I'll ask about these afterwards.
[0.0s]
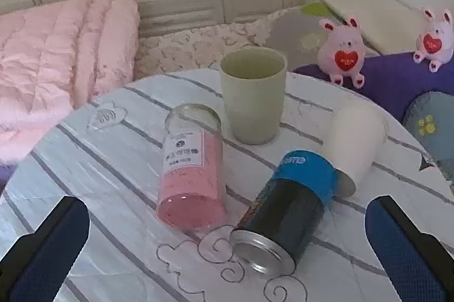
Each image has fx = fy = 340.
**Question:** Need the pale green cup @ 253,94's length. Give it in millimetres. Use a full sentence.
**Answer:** The actual length of the pale green cup @ 253,94 is close to 122 millimeters.

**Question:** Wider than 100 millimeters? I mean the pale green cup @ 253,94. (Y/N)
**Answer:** N.

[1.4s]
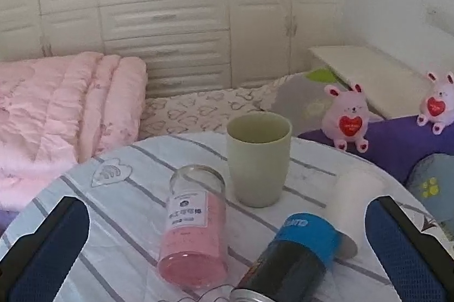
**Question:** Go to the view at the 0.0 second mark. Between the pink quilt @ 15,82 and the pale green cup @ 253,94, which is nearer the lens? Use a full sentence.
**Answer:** Between the pale green cup @ 253,94 and the pink quilt @ 15,82, the one that comes first in depth is the pale green cup.

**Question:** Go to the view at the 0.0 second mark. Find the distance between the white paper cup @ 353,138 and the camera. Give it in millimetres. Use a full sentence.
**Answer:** Relative to the camera, the white paper cup @ 353,138 sits at a depth of 336 millimeters.

